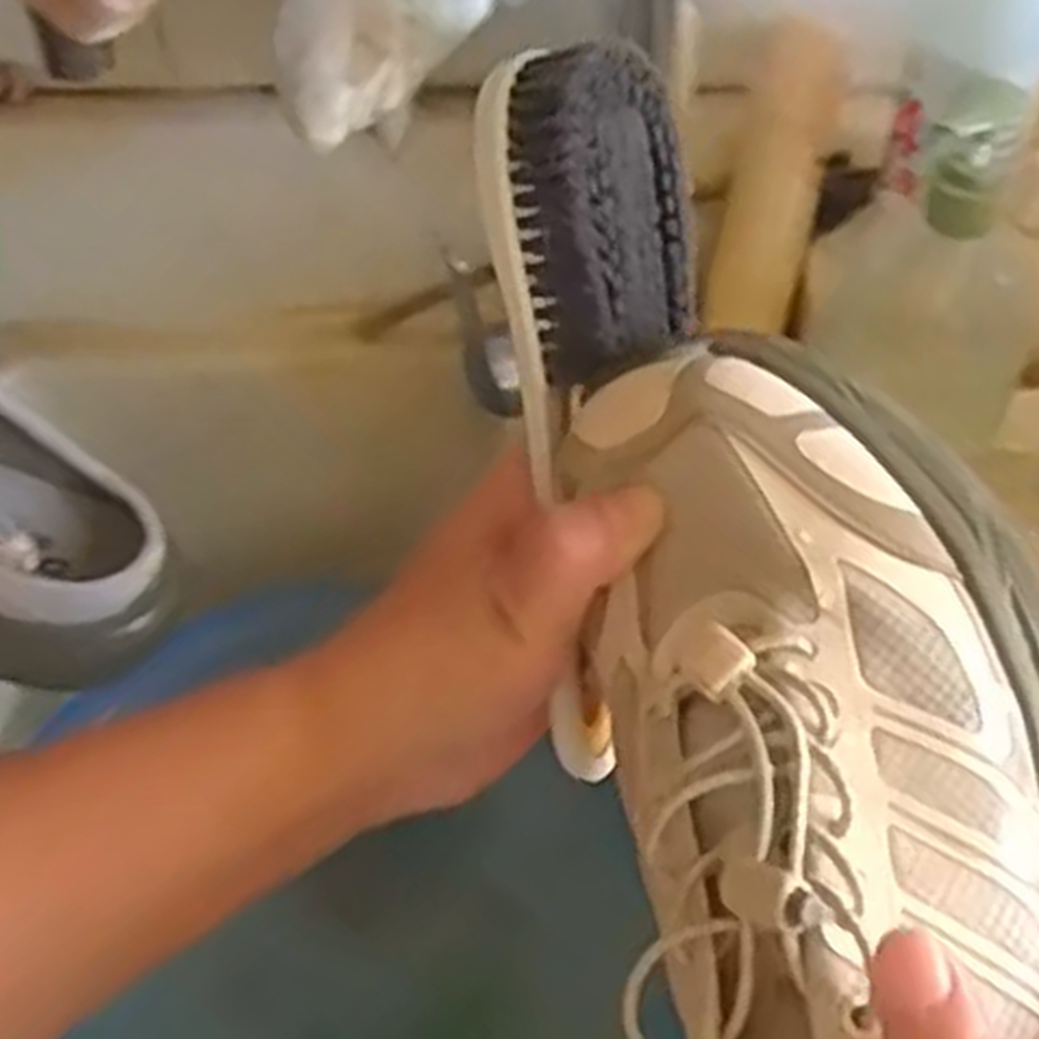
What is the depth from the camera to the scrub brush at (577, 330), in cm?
33.8
